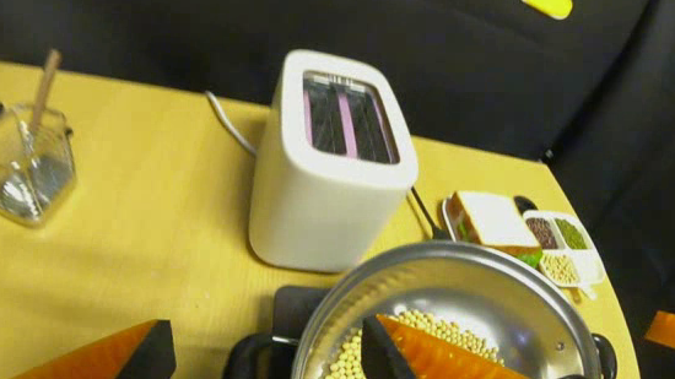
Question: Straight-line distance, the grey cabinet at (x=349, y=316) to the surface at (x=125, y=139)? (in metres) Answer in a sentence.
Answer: I can't find the grey cabinet in this picture.

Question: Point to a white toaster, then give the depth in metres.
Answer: (x=330, y=172), 0.299 m

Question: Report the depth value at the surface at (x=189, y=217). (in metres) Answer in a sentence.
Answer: It's roughly 0.408 m from the lens.

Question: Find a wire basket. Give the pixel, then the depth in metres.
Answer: The camera can't see the wire basket from here.

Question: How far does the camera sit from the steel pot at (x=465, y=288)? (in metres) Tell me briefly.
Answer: Estimated at 0.335 m.

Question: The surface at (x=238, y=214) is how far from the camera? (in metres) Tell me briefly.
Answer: 0.434 m from the camera.

